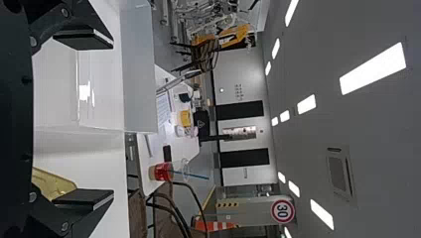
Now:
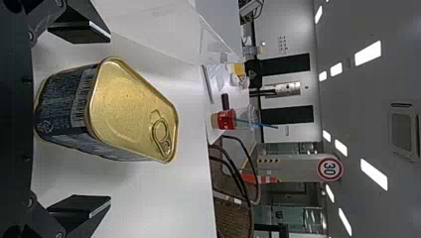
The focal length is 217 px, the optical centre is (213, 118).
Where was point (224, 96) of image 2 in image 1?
[166, 148]
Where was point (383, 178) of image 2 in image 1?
[329, 218]
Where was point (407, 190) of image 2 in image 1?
[348, 228]
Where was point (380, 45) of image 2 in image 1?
[314, 98]
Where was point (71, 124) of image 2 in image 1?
out of view
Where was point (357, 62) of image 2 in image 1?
[300, 111]
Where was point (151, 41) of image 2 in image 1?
[67, 132]
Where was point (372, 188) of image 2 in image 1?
[322, 228]
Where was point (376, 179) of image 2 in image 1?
[324, 219]
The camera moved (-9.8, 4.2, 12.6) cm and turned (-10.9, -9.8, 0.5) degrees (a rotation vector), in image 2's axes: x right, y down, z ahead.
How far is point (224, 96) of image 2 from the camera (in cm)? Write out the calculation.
Match in image 1: (166, 148)
Lens distortion: small
With the camera's turn undone = (166, 148) rotated by (10.9, 9.8, -0.5) degrees = (204, 106)
Disparity in x = 204 - 224 = -20 px
Pixels from centre = 204 - 213 = -9 px
Depth = (focal length * move right - pixels from centre * move ahead) / disparity = (217 * (-9.8) - (-9) * 12.6) / (-20) = (-2126.6 - (-113.4)) / (-20) = -2013.2 / (-20) = 100.7 cm
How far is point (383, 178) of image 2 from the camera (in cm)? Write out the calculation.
Match in image 1: (329, 218)
Lens distortion: small
With the camera's turn undone = (329, 218) rotated by (10.9, 9.8, -0.5) degrees = (372, 178)
Disparity in x = 372 - 383 = -11 px
Pixels from centre = 372 - 213 = 159 px
Depth = (focal length * move right - pixels from centre * move ahead) / disparity = (217 * (-9.8) - 159 * 12.6) / (-11) = (-2126.6 - 2003.4) / (-11) = -4130 / (-11) = 375.5 cm
